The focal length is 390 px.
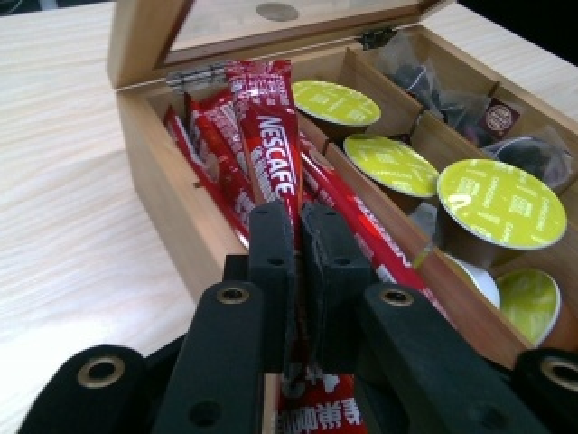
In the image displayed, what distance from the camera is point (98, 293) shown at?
0.204 metres

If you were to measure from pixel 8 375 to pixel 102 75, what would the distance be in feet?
0.831

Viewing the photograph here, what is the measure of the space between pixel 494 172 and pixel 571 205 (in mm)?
91

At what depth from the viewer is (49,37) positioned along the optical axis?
0.357 meters

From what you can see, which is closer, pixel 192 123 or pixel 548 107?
pixel 192 123

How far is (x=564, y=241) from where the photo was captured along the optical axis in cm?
18.7

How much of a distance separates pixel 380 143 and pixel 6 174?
0.778ft

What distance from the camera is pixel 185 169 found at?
170 millimetres

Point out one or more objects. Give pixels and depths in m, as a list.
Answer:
- pods (501, 205): 0.175 m

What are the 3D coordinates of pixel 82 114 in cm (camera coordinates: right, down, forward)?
(-16.0, -7.9, 29.2)

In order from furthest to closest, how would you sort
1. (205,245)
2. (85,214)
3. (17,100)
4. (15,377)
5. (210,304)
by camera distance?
(17,100) > (85,214) > (15,377) > (205,245) > (210,304)

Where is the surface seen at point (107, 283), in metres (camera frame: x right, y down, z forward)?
(-0.100, 0.036, 0.209)

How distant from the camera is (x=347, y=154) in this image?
0.191m

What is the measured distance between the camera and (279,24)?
8.39 inches

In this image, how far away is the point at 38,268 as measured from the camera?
0.680ft

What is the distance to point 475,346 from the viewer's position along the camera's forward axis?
154mm

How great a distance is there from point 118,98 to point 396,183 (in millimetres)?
144

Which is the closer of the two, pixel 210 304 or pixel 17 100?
pixel 210 304
